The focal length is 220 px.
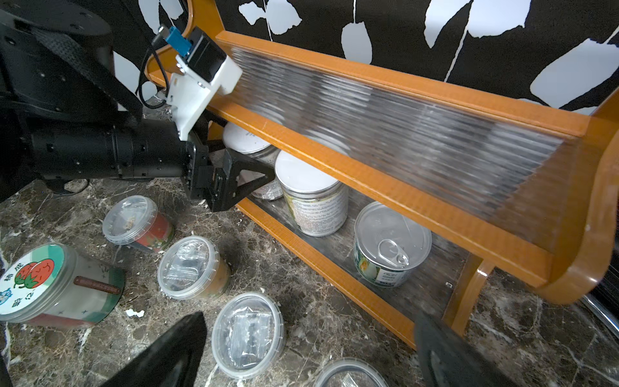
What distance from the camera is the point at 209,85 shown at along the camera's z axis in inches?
8.05

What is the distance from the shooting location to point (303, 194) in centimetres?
22.2

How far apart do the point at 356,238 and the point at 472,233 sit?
0.107m

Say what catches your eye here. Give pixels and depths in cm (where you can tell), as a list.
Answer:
- pull-tab tin [391, 244]: 21.9 cm
- white-lidded jar [246, 139]

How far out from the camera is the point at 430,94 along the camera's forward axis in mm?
207

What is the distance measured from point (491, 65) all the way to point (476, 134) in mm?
294

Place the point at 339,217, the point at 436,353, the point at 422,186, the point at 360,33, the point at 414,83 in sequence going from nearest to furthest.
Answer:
the point at 436,353
the point at 422,186
the point at 414,83
the point at 339,217
the point at 360,33

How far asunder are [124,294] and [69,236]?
0.185 meters

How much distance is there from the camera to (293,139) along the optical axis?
0.201 meters

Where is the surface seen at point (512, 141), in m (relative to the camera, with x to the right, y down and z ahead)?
(0.164, -0.043, 0.173)

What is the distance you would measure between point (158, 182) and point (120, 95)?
30.7 cm

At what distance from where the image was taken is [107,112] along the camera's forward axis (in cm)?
17.4

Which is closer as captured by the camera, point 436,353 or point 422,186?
point 436,353

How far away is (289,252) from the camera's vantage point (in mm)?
313

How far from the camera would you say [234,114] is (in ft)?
0.775

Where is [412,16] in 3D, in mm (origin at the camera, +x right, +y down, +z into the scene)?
(186, -297, 379)

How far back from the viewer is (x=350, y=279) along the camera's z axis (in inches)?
10.26

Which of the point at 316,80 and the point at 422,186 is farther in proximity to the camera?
the point at 316,80
